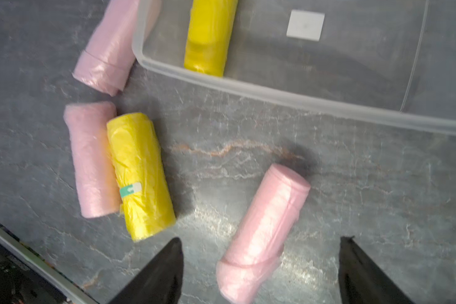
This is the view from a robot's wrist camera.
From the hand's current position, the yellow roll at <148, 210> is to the left.
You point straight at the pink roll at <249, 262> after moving 0.9 cm left and 11.3 cm down.
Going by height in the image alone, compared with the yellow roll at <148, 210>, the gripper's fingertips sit lower.
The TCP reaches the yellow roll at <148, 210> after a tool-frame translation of 12.7 cm left, 9.3 cm down and 11.4 cm forward.
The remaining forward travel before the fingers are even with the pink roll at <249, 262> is 7.0 cm.
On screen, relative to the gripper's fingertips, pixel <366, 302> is lower.
